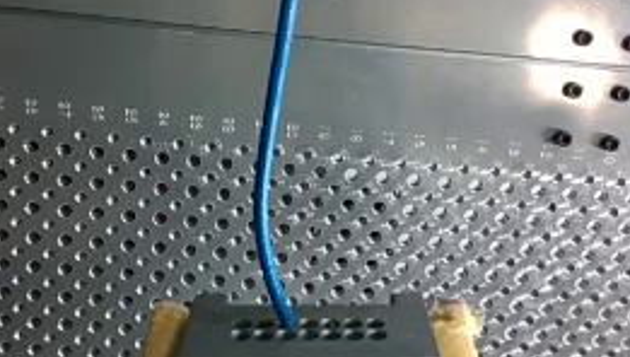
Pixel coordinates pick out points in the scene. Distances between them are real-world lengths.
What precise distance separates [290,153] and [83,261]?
15.3 centimetres

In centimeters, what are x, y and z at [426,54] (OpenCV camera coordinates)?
(6.7, -7.4, 44.3)

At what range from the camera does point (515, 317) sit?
1.597 feet

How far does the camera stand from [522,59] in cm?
44.7

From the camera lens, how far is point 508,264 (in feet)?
1.58

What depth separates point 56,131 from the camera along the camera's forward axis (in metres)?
0.45

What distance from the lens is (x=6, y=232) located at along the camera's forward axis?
1.525ft

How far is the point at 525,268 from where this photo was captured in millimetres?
479

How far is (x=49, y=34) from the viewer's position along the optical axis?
434mm

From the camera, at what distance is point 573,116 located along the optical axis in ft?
1.49

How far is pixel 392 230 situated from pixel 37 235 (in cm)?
22.9

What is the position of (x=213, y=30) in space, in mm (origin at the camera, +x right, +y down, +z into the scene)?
(-61, -88, 439)

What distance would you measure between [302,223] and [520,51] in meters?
0.17

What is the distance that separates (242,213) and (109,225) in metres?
0.09

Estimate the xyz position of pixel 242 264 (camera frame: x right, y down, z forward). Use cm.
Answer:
(-4.7, 5.6, 47.2)

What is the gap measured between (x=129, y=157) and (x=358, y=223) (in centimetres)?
15.1

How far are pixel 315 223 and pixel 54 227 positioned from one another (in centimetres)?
16.7

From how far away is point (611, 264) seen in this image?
1.574 feet
